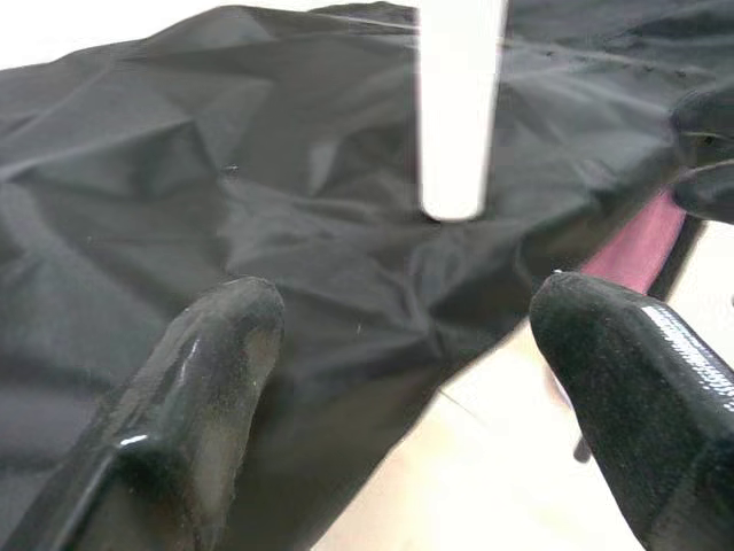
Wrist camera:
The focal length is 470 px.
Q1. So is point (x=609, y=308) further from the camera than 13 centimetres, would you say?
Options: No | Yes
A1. No

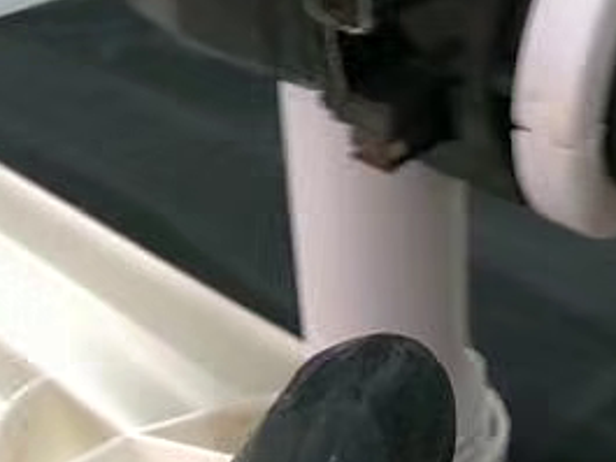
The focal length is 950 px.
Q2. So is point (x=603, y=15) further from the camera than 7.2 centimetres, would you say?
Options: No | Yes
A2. Yes

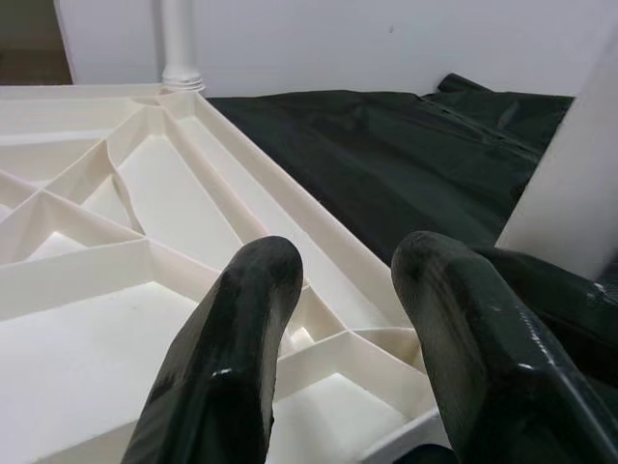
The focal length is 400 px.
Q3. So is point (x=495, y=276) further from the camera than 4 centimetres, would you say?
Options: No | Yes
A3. Yes

